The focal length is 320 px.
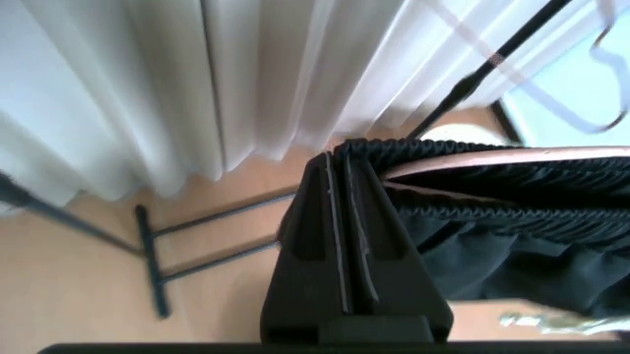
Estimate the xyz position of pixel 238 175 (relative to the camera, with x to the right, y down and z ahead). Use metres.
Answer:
(-0.301, -0.009, 1.312)

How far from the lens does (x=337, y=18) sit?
0.833m

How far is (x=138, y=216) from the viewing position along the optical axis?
117.6 centimetres

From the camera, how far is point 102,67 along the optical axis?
636 millimetres

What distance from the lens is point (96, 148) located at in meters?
0.939

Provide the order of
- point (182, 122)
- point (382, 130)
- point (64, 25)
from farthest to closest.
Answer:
point (382, 130)
point (182, 122)
point (64, 25)

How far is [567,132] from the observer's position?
1364mm

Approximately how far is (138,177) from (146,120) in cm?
44.1

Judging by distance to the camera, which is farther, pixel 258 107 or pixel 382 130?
pixel 382 130

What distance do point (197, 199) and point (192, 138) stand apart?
0.306 meters

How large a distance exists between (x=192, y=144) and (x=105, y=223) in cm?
45.1

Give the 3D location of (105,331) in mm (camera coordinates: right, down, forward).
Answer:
(-661, 495, 1018)

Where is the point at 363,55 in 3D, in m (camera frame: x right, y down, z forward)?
(0.147, -0.351, 0.919)

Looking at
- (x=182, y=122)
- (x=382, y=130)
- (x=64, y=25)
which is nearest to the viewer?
(x=64, y=25)

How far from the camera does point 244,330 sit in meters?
1.089

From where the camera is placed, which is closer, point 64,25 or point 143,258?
point 64,25

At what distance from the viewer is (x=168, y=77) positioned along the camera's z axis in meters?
0.791

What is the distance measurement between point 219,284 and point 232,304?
0.085m

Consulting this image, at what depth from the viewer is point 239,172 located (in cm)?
131.9

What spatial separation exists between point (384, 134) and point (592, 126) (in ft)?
2.690

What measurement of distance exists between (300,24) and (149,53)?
34.9 cm

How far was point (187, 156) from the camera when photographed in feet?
3.794
